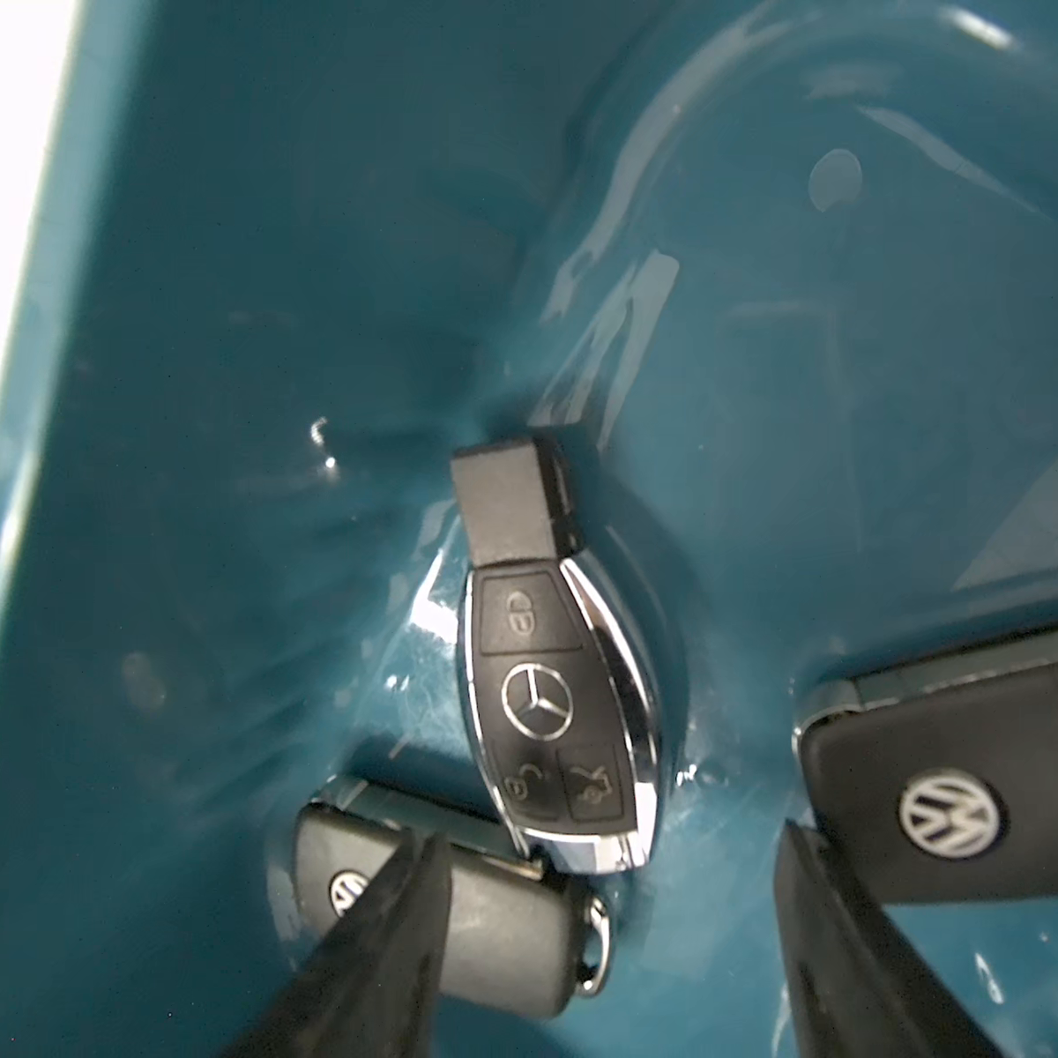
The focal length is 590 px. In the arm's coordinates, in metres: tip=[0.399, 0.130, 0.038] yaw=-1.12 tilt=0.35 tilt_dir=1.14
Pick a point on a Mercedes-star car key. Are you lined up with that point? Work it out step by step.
Mercedes-star car key: pixel (553, 715)
Where the gripper would land: (620, 831)
Offset right in the image: about -0.012 m
Offset up in the image: about 0.019 m
Image right, in the arm's axes = (cos(yaw), sin(yaw)) = (cos(-1.12), sin(-1.12)) = (0.436, -0.900)
Image up, in the arm's axes = (-sin(yaw), cos(yaw)) = (0.900, 0.436)
Move = offset right * image right + offset up * image up = -0.012 * (0.436, -0.900) + 0.019 * (0.900, 0.436) = (0.012, 0.019) m
Target = tip + move = (0.399, 0.130) + (0.012, 0.019) = (0.411, 0.149) m
Distance to move = sqrt(0.012^2 + 0.019^2) = 0.022 m
Lined up (within 0.02 m)? 0.022 >= 0.02, so no
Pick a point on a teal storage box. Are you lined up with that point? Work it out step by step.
Teal storage box: pixel (150, 367)
Where the gripper would land: (620, 831)
Offset right in the image: about -0.037 m
Offset up in the image: about 0.071 m
Image right, in the arm's axes = (cos(yaw), sin(yaw)) = (cos(-1.12), sin(-1.12)) = (0.436, -0.900)
Image up, in the arm's axes = (-sin(yaw), cos(yaw)) = (0.900, 0.436)
Move = offset right * image right + offset up * image up = -0.037 * (0.436, -0.900) + 0.071 * (0.900, 0.436) = (0.048, 0.064) m
Target = tip + move = (0.399, 0.130) + (0.048, 0.064) = (0.447, 0.194) m
Distance to move = sqrt(0.048^2 + 0.064^2) = 0.080 m
Lined up (within 0.02 m)? 0.080 >= 0.02, so no
